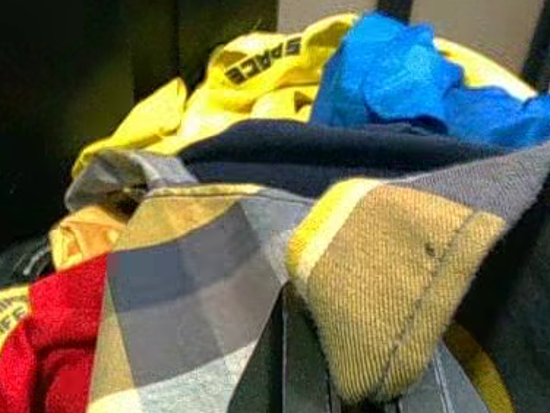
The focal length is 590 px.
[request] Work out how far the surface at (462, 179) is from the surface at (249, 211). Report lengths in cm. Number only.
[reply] 10.4
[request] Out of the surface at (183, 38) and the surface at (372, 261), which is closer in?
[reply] surface at (372, 261)
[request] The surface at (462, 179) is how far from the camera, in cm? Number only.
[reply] 8.1
